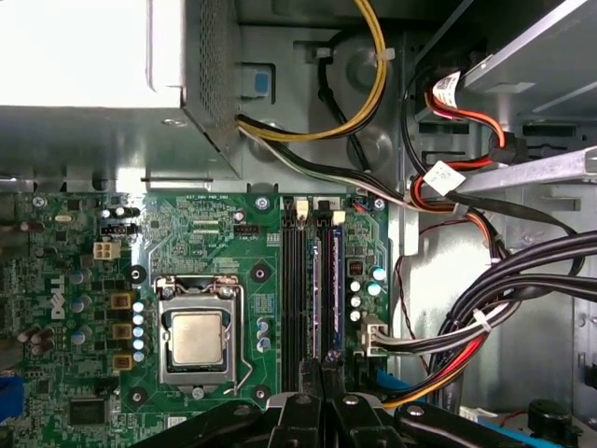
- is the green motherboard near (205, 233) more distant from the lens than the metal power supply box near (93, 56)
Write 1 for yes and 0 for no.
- 1
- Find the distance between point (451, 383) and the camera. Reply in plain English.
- In this image, the depth of point (451, 383) is roughly 7.3in.
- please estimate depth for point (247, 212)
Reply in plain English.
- The image puts point (247, 212) at a depth of 8.9in.
